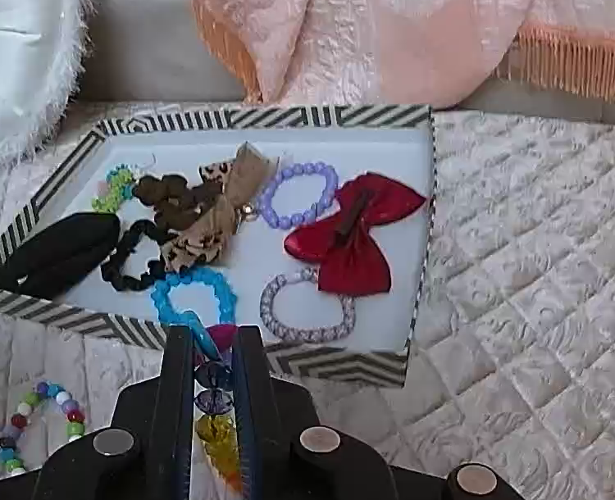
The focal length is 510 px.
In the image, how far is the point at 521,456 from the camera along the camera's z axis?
22.6cm

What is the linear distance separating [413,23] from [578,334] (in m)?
0.28

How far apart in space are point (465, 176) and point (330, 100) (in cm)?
16.2

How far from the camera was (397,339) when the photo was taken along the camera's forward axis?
28.6 centimetres

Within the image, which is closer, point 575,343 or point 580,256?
point 575,343

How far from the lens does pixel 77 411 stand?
0.915 feet

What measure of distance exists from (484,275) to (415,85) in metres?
0.20

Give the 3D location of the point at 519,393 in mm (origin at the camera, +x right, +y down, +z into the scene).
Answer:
(118, 78, 253)

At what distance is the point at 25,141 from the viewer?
0.51 m

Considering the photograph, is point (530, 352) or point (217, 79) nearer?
point (530, 352)

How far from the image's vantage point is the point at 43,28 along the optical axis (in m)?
0.46

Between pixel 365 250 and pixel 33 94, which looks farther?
pixel 33 94

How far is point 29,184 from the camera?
490mm

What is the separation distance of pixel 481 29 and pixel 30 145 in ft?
1.61

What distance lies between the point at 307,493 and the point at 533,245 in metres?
0.30

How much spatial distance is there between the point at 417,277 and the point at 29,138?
17.80 inches

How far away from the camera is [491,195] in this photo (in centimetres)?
36.3

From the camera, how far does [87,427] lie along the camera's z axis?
0.27 meters

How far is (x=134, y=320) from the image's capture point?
0.28 metres

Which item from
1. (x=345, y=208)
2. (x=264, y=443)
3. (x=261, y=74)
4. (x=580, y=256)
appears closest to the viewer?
(x=264, y=443)

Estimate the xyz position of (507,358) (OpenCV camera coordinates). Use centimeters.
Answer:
(11.6, 6.2, 26.9)

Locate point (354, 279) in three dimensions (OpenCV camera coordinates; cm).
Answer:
(2.9, 1.8, 30.7)

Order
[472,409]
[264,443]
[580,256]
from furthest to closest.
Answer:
[580,256], [472,409], [264,443]
